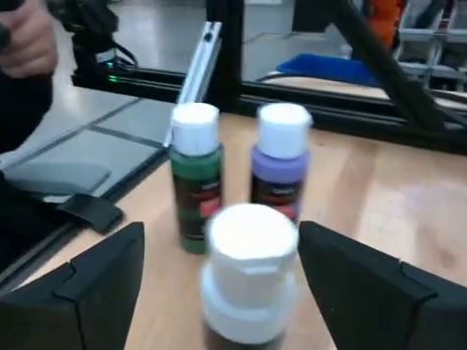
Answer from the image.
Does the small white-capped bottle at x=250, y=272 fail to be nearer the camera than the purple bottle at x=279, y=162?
no
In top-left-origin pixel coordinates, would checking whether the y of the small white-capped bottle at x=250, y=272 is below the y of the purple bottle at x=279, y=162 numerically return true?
no
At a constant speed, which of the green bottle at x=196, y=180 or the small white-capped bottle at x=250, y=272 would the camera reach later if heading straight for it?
the green bottle
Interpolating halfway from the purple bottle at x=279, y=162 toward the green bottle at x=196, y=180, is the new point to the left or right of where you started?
left
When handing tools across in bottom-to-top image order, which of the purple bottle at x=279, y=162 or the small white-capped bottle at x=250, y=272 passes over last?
the purple bottle
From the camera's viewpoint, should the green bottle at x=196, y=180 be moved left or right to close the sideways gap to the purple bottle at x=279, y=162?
right
